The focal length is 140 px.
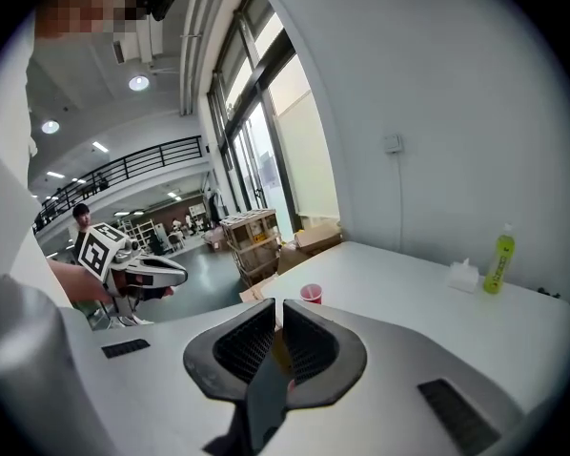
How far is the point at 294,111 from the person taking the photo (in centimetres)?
130.3

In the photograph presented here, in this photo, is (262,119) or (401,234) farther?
(262,119)

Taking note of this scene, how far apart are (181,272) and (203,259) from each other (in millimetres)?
3649

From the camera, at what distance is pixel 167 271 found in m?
0.196

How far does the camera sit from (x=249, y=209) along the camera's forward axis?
3.231m

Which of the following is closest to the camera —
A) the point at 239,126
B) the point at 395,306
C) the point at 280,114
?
the point at 395,306

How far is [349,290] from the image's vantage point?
47.8cm

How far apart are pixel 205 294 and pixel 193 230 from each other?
10.407 ft

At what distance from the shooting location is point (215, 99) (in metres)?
3.040

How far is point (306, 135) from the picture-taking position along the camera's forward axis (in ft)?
4.308

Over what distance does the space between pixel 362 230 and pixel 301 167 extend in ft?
3.464

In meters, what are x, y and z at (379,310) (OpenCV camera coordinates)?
(0.288, 0.247, 0.358)

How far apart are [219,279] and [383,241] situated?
2.471 metres

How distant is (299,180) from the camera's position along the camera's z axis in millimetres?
1659

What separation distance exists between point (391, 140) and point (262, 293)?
2.922ft

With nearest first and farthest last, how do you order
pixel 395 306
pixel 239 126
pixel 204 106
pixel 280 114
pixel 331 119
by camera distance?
pixel 395 306 < pixel 331 119 < pixel 280 114 < pixel 239 126 < pixel 204 106

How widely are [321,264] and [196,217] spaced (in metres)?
5.090

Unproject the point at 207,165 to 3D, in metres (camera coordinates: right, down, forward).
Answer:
(-2.692, -2.187, 4.405)

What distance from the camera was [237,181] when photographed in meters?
3.365

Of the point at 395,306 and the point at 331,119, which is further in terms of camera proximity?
the point at 331,119

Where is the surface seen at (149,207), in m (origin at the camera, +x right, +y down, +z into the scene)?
(-4.642, -0.708, 3.773)

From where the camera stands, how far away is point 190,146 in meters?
4.150

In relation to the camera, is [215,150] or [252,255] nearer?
[252,255]
